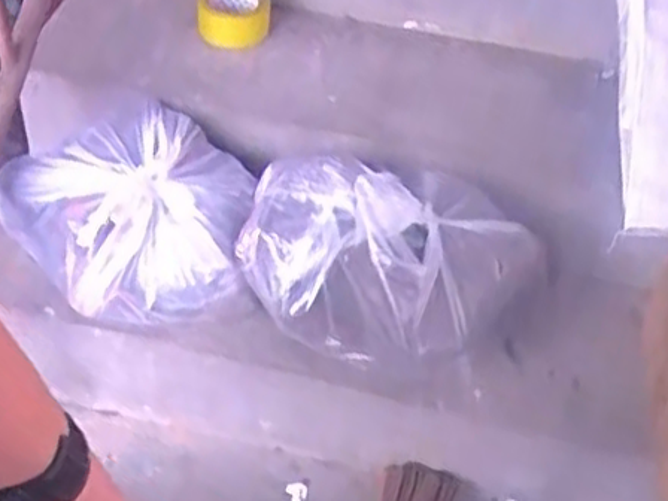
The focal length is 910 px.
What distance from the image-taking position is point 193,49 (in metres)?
1.499

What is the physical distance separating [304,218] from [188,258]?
0.157m

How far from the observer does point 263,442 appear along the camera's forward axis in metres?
1.295

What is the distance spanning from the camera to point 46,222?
119.6cm

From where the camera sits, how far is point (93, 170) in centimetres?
120.1

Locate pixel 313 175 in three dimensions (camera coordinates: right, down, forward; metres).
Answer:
(-0.026, -0.096, 1.154)

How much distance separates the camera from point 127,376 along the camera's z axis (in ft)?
4.039

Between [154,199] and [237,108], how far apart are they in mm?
342

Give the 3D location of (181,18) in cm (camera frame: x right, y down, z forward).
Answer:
(-25.6, -38.8, 151.6)

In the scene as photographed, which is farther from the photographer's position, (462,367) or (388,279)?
(462,367)

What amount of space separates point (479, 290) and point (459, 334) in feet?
0.205

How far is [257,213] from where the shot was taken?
1130 millimetres

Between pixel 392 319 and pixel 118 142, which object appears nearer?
pixel 392 319

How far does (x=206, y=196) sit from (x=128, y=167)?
0.112m

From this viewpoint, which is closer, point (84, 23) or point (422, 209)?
point (422, 209)

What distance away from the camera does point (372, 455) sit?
1.268 meters

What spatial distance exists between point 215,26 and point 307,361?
0.541m

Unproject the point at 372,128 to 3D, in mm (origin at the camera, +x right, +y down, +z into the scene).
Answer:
(52, -168, 1252)

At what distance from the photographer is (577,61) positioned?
50.57 inches

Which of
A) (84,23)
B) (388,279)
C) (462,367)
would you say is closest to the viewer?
(388,279)

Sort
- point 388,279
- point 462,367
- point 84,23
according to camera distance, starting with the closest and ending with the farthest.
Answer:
point 388,279
point 462,367
point 84,23

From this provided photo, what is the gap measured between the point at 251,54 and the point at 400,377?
1.881ft

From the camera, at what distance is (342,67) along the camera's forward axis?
1296 millimetres
